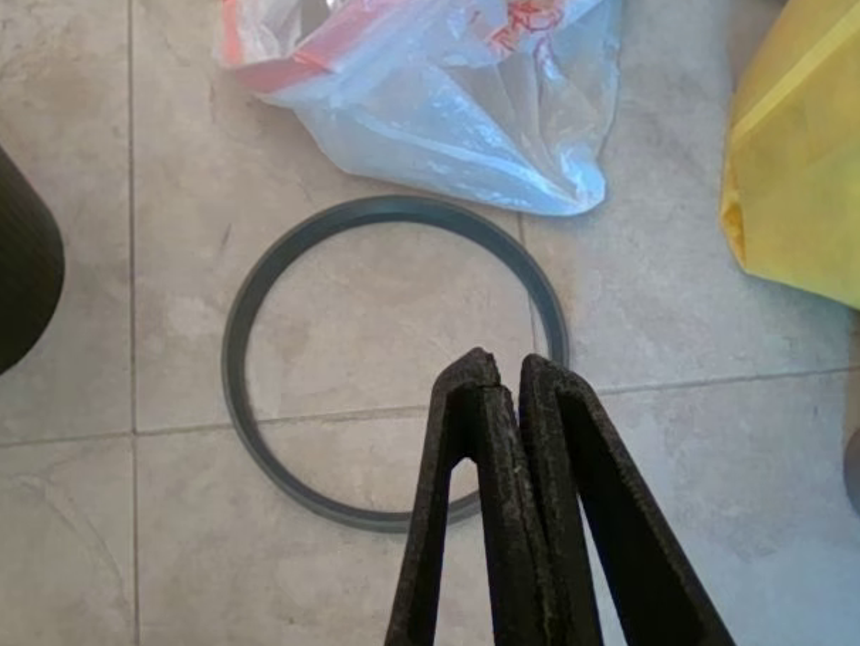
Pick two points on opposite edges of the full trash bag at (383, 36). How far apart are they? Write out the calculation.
Physical span ≈ 30.7 cm
Opposite edges: (222, 17), (616, 64)
Apparent span = √((616 - 222)² + (64 - 17)²) = 397 px
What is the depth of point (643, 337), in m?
0.683
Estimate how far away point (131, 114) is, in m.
0.726
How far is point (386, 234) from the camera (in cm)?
70.8
